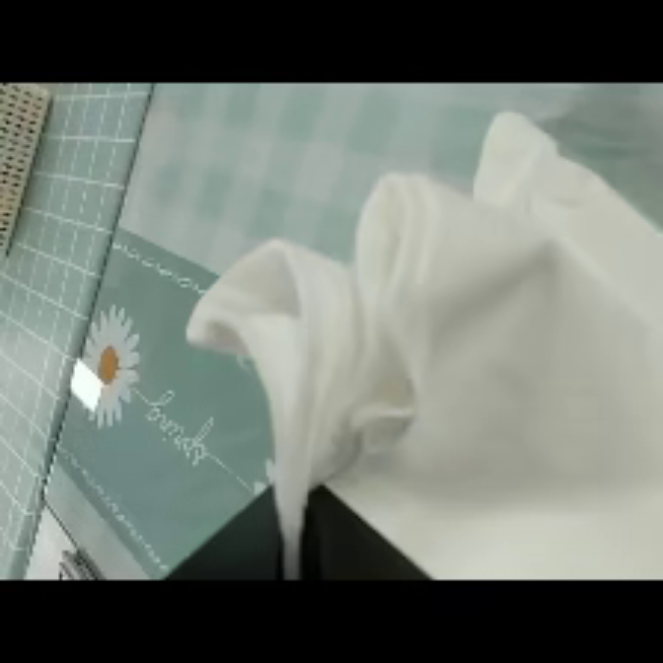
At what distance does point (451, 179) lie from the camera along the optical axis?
15.12 inches

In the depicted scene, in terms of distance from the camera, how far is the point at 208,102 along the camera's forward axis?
1.921ft

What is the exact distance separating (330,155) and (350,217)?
5.3cm

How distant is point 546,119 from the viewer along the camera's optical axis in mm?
341

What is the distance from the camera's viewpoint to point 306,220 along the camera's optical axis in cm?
47.6

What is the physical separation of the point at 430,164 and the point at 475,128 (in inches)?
1.27

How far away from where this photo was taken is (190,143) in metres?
0.602

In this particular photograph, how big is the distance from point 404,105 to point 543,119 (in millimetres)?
100

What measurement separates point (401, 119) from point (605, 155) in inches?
5.37

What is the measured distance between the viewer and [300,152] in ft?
1.598

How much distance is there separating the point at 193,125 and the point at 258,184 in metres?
0.124

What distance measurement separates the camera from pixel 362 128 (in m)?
0.441

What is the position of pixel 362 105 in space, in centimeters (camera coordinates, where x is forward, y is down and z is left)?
(44.2, -17.2, -4.9)

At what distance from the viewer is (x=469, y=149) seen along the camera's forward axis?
1.230ft

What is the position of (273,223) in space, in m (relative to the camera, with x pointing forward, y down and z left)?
(0.504, -0.108, 0.010)

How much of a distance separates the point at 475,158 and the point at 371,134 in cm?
8.7

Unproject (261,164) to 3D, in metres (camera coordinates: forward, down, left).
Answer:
(0.521, -0.157, 0.020)

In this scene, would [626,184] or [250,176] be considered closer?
[626,184]

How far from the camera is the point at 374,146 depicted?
0.431 meters
